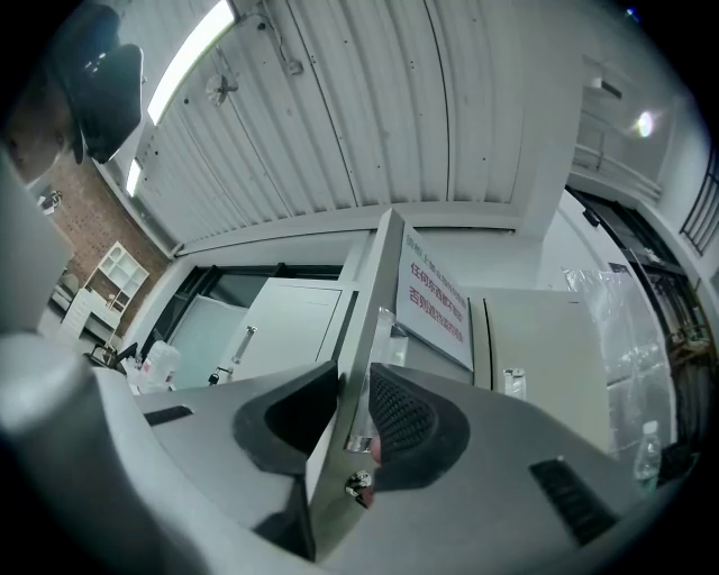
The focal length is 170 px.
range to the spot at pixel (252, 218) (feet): 5.9
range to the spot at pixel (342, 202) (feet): 4.6
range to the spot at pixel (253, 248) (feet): 6.0
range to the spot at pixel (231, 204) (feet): 5.4
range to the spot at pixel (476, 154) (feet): 2.6
